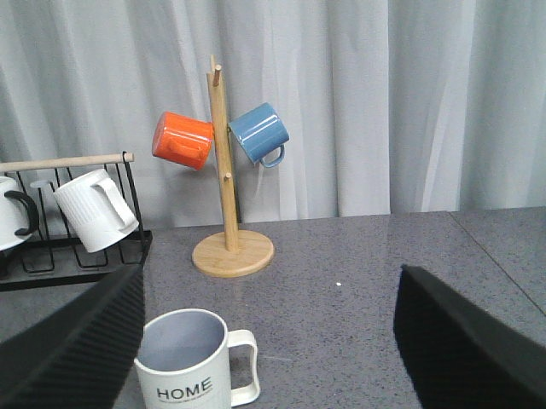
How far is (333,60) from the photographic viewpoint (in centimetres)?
68.1

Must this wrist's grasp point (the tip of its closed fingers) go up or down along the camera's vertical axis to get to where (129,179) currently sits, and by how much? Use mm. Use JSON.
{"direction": "up", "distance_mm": 56}

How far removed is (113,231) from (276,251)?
0.835 feet

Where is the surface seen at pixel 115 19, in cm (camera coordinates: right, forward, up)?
(-24.9, 68.1, 28.2)

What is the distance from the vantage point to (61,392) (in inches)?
2.82

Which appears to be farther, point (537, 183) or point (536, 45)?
point (537, 183)

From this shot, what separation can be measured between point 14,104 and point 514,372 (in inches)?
32.22

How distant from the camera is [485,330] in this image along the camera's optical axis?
7.4 centimetres

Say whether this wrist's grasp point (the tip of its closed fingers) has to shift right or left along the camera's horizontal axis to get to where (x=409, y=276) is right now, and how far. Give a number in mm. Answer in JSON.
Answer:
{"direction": "right", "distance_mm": 31}

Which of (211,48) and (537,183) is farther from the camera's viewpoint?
(537,183)

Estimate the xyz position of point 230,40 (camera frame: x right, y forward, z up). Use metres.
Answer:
(-0.062, 0.661, 0.242)

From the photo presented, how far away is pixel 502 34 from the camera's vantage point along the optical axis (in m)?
0.667

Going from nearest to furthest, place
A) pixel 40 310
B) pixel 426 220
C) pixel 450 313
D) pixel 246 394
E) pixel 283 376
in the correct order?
pixel 450 313 < pixel 246 394 < pixel 283 376 < pixel 40 310 < pixel 426 220

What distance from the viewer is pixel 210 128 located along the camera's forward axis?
0.599 meters

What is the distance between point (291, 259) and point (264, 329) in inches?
6.38

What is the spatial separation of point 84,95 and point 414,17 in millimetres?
545

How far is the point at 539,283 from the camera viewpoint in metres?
0.577

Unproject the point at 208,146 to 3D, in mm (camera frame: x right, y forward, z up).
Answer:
(-86, 587, 67)

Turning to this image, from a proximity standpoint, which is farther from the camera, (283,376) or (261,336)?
(261,336)

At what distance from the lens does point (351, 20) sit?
645mm

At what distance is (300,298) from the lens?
575 millimetres

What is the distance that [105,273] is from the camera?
658 mm

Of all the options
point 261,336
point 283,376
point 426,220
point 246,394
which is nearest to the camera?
point 246,394

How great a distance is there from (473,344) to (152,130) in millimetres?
726

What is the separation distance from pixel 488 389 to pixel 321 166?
70.4 cm

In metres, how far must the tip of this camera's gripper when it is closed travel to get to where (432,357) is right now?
0.040

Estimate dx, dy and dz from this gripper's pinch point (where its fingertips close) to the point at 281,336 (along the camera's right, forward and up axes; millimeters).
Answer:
(11, 393, -141)
